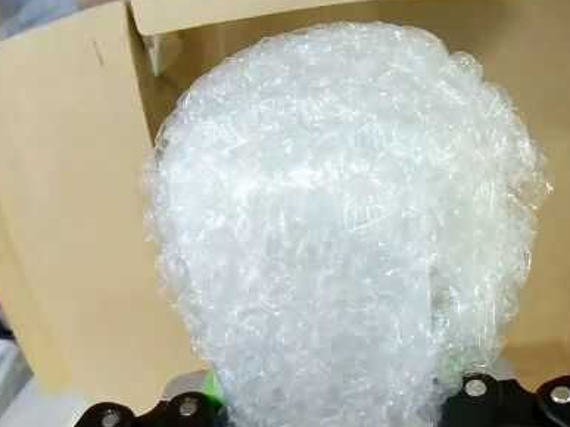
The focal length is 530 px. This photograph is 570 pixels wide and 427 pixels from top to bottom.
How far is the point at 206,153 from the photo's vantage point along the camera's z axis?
93mm

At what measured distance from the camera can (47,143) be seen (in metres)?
0.213

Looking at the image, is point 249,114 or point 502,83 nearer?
point 249,114

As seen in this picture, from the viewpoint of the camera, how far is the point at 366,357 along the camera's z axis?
0.322ft

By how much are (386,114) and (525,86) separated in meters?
0.174

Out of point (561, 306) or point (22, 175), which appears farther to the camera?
point (561, 306)

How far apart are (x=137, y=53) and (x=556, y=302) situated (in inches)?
9.91

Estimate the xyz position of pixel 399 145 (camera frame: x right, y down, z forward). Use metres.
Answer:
(0.019, -0.012, 0.089)

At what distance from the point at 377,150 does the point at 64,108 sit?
156mm

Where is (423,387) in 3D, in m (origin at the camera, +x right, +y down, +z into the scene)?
(0.027, 0.035, 0.100)

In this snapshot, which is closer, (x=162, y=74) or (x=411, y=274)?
(x=411, y=274)

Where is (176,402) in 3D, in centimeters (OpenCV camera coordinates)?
(-2.3, 4.0, 10.7)

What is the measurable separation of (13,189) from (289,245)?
0.205 meters

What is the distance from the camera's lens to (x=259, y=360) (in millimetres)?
100

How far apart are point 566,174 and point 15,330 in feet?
1.146

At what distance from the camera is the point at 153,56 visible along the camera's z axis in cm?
18.0

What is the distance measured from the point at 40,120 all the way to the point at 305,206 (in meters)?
0.167

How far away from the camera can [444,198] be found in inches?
3.61

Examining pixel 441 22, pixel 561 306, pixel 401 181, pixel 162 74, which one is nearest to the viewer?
pixel 401 181

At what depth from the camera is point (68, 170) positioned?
0.212 metres

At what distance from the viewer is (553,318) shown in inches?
11.04

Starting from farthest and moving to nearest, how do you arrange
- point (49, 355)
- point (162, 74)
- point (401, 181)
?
point (49, 355) > point (162, 74) > point (401, 181)

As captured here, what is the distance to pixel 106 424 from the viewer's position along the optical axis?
101mm
